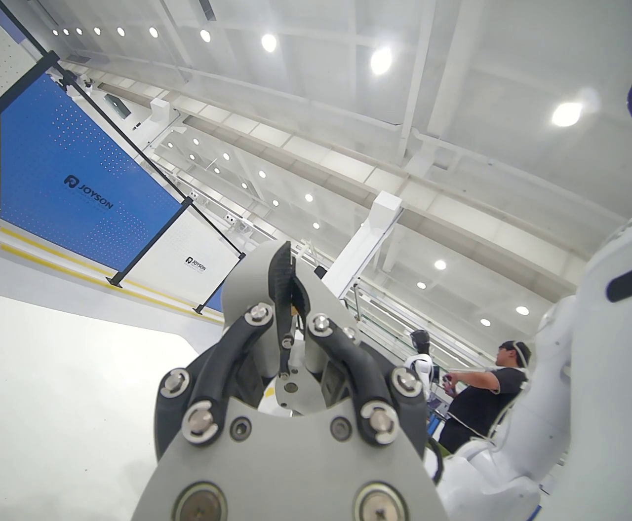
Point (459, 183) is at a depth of 431 cm.
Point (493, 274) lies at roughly 475 cm from the camera.
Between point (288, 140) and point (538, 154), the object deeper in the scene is point (288, 140).
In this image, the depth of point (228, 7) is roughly 409 cm.
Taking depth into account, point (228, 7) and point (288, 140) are 272 cm apart.
